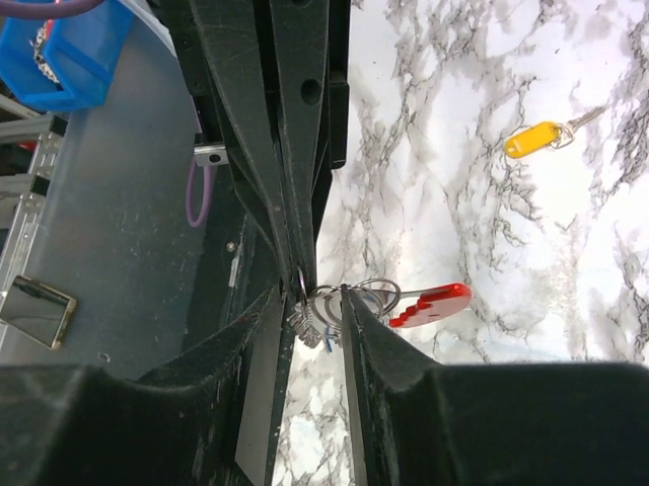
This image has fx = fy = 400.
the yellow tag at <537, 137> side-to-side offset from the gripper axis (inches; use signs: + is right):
8.1
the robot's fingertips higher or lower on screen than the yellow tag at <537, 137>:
lower
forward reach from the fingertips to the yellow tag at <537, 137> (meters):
0.235
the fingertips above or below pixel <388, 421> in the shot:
above
